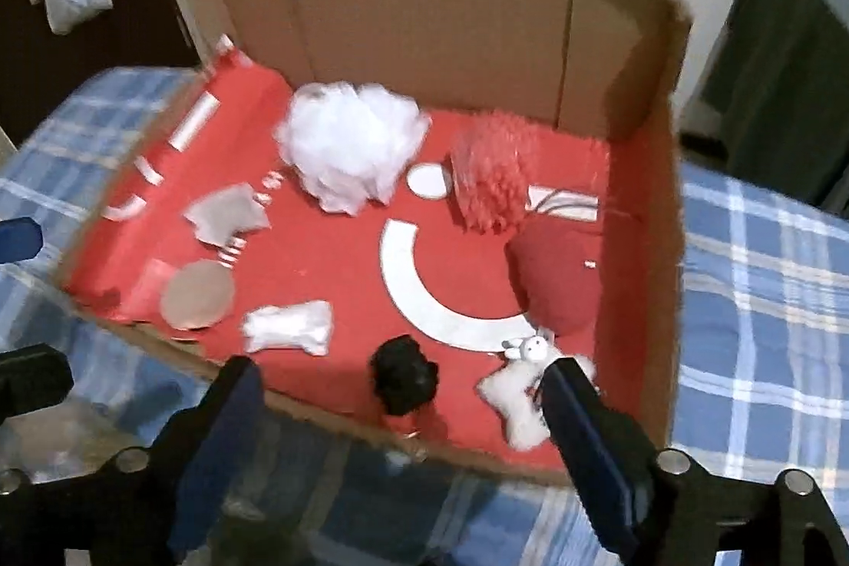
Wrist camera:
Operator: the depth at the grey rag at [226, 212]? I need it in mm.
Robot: 321 mm.
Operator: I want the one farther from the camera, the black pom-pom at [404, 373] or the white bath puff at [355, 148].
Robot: The white bath puff.
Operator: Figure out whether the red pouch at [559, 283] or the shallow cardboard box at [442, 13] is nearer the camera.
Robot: The red pouch.
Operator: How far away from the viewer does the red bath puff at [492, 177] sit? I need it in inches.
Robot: 11.0 in.
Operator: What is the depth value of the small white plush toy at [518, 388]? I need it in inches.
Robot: 9.1 in.
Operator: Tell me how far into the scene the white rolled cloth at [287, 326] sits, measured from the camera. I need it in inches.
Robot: 10.1 in.
